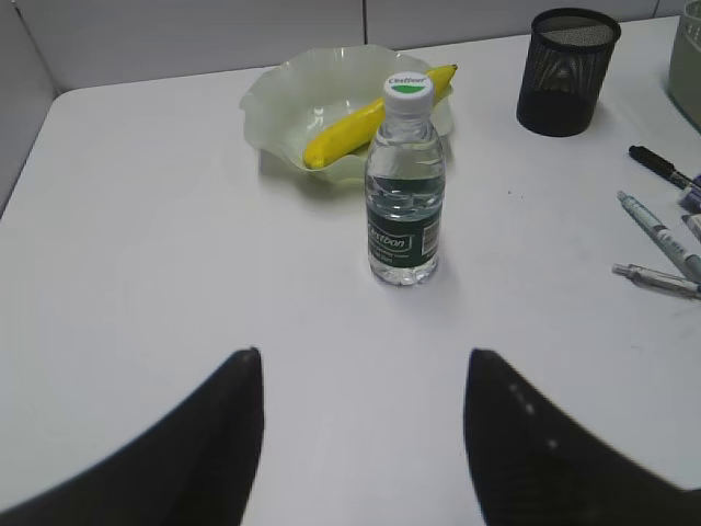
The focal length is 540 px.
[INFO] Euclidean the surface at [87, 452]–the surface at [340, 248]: 241 mm
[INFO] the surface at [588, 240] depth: 467 mm
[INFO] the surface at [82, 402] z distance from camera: 383 mm
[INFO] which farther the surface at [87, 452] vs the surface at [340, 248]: The surface at [340, 248]
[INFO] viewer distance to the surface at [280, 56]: 702 mm
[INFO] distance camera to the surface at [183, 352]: 408 mm
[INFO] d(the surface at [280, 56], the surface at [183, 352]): 439 mm
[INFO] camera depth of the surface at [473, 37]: 728 mm
